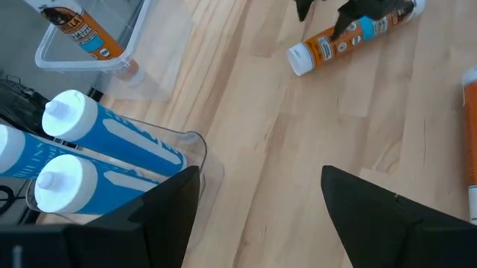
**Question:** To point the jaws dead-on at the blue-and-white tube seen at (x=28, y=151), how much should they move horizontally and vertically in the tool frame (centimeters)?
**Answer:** 22.8 left, then 4.3 down

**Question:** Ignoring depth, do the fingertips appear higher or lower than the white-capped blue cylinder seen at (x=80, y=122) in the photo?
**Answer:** lower

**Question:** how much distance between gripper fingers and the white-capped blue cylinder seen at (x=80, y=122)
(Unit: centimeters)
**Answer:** 19.1

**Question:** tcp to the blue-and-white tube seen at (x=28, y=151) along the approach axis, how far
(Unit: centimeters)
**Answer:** 12.8

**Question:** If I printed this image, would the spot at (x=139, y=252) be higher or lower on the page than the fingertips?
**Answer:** lower

